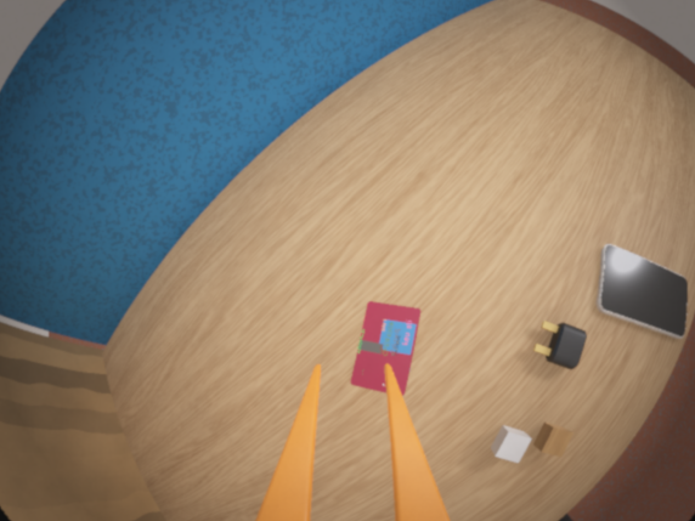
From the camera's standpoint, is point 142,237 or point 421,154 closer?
point 421,154

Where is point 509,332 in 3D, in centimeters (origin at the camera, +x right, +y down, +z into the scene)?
(15.0, 6.8, 21.4)

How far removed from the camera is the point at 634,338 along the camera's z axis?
0.157m

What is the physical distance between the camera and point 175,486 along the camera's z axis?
0.256 m

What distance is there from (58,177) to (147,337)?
0.971 ft

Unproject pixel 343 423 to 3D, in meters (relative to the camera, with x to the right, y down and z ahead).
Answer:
(-0.004, 0.161, 0.235)

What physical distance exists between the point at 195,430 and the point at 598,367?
0.481 m

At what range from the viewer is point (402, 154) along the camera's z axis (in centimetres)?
31.5

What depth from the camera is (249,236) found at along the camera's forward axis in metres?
0.349

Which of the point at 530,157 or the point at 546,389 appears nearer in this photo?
the point at 546,389

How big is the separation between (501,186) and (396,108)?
191 millimetres

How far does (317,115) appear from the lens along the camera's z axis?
0.392m

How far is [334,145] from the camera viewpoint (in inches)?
14.02

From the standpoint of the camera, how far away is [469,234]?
257 millimetres

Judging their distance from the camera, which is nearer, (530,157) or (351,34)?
(530,157)

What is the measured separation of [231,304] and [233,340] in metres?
0.047

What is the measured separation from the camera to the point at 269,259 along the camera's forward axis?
0.325 meters
